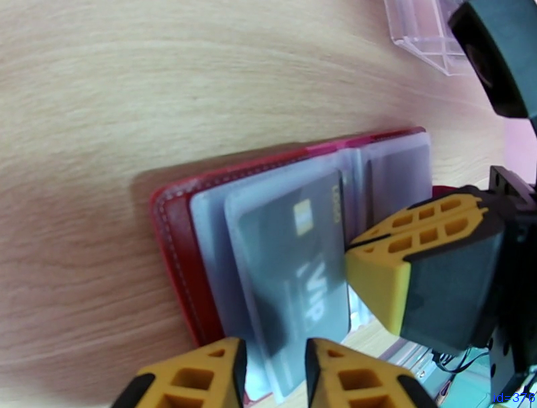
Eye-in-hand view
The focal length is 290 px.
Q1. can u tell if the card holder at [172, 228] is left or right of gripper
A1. Left.

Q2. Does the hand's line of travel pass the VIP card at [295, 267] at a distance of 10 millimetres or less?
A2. No.

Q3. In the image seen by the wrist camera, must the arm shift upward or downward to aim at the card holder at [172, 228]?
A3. Up.

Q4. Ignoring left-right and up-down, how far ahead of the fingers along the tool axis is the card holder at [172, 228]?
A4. Around 9 millimetres.

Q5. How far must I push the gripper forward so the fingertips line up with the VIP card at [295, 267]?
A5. Around 21 millimetres.

